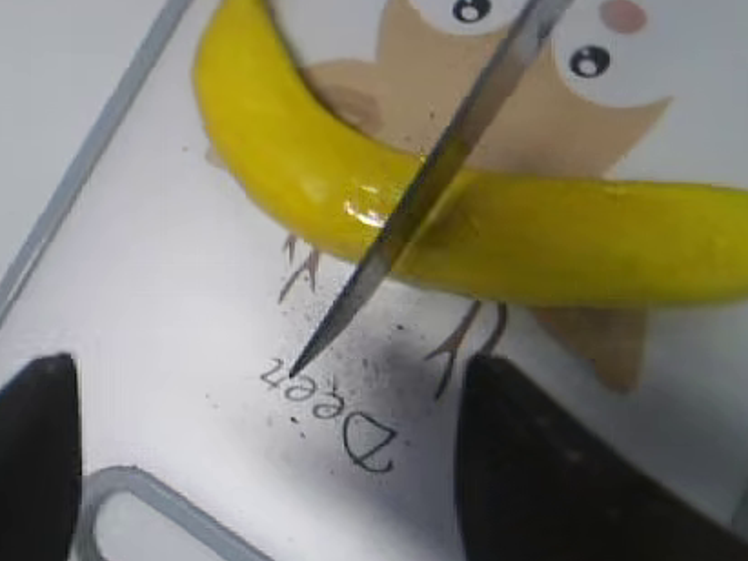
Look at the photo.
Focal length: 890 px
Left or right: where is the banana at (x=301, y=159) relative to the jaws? right
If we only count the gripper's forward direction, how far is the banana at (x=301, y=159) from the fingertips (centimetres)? 13.2 centimetres
